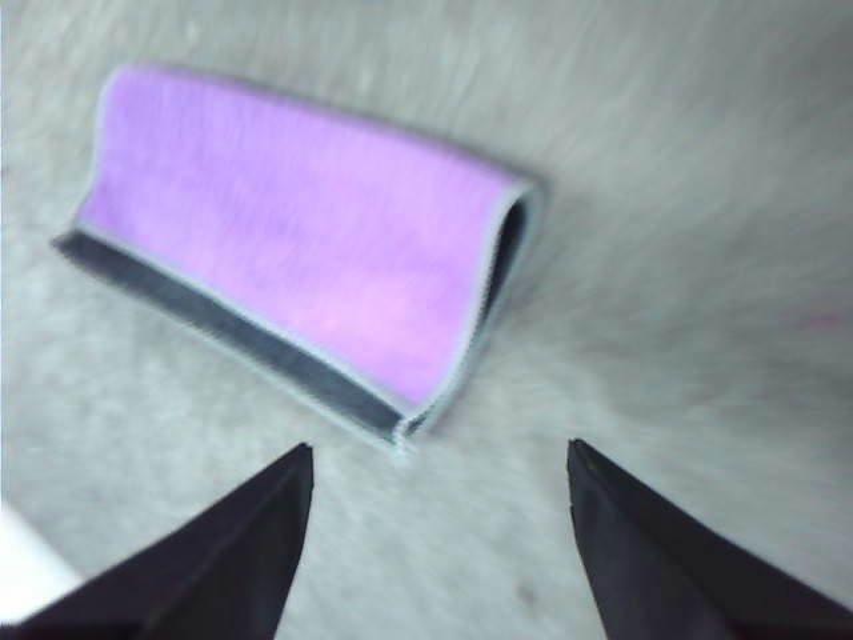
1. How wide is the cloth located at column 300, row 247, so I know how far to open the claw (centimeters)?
11.8 centimeters
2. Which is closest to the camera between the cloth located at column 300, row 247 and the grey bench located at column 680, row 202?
The grey bench
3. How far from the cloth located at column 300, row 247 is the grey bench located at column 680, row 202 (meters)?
0.158 meters
